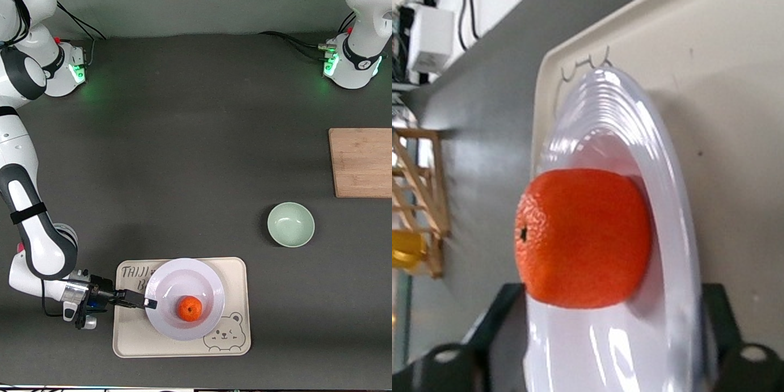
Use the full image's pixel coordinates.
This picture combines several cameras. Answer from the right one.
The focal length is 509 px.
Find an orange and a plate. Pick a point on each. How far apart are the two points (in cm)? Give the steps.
Orange: at (585, 239), depth ≈ 21.4 cm
Plate: at (604, 102), depth ≈ 22.6 cm
Difference across the image ≈ 5.9 cm
Depth difference = 22.6 - 21.4 = 1.2 cm
Distance = sqrt(difference across the image^2 + depth difference^2) = sqrt(5.9^2 + 1.2^2) = 6.0 cm
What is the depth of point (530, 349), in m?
0.304
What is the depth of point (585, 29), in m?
0.353
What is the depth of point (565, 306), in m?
0.226
